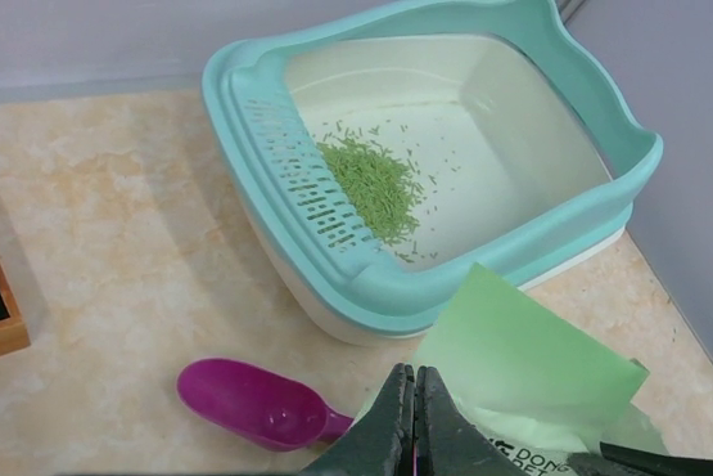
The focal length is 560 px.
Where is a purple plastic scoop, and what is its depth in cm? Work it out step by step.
Location: (253, 402)
Edges: (247, 437), (277, 374)
Size in the image = √((277 − 247)² + (437 − 374)²) = 70 px
Physical size ≈ 5.7 cm
Distance from the camera = focal length × physical size / size in the image = 560 × 5.7 / 70 = 45.6 cm
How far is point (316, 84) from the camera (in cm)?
62.0
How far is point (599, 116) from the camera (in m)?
0.69
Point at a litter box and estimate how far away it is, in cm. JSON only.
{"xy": [457, 80], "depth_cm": 76.3}
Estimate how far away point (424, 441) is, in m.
0.09
